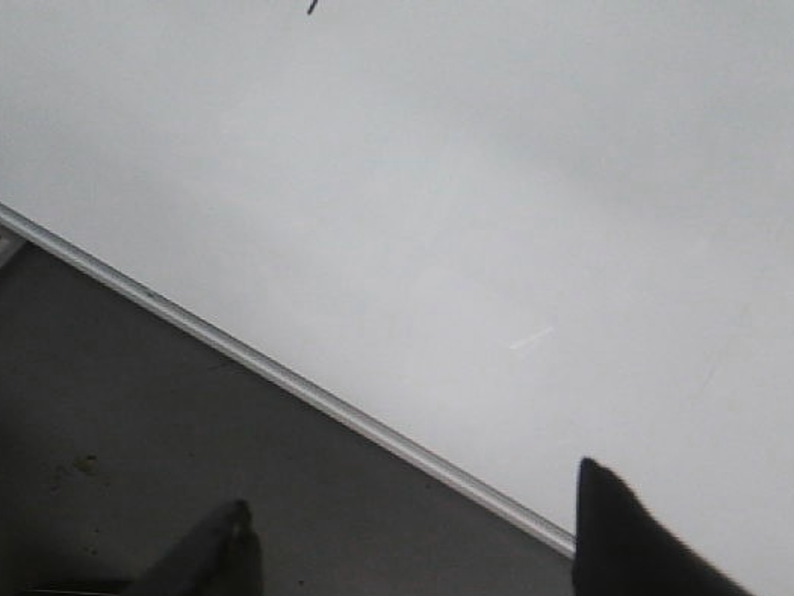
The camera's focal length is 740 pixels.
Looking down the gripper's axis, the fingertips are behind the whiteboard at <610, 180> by 10.7 in.
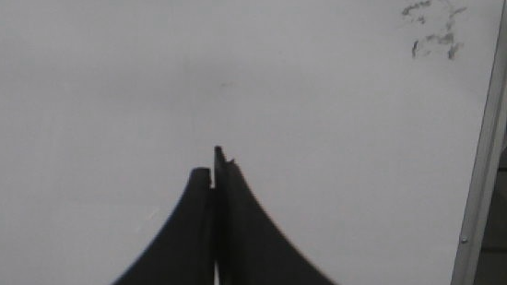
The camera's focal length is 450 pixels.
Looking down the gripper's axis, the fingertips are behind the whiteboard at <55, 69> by 10.4 in.
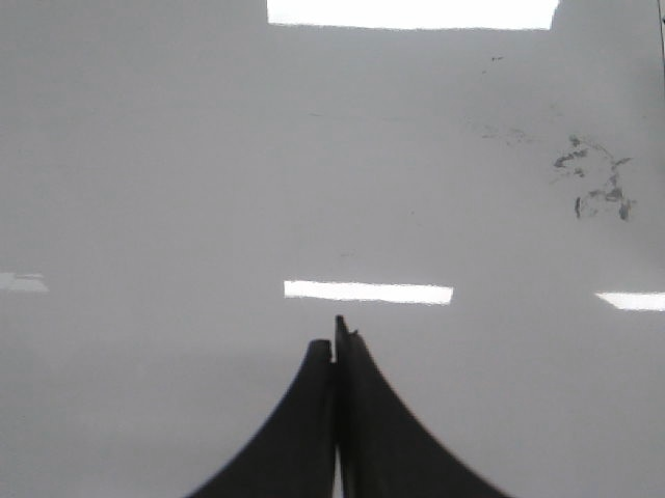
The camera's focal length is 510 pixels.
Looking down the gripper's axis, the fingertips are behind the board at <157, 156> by 9.8 in.
